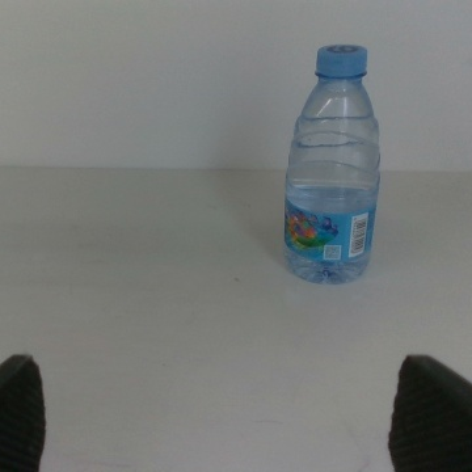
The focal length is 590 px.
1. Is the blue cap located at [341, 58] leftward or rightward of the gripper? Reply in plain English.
To grasp the blue cap located at [341, 58], the jaws have to slide right.
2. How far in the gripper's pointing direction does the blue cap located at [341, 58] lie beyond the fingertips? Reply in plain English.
Looking down the gripper's axis, the fingertips are behind the blue cap located at [341, 58] by 11.4 in.
